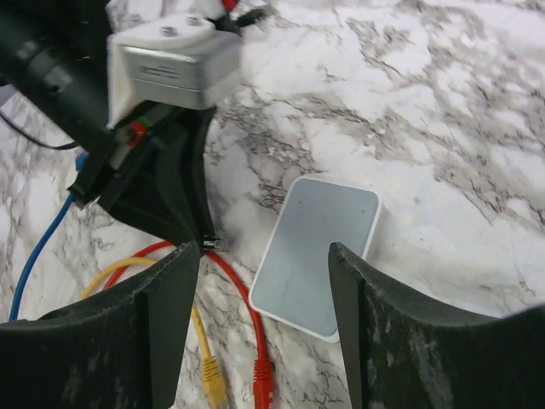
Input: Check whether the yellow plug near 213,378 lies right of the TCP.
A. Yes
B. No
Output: B
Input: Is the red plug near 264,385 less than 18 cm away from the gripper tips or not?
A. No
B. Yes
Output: B
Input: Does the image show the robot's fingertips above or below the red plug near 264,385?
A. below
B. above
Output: B
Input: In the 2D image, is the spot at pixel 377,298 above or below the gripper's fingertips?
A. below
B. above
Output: A
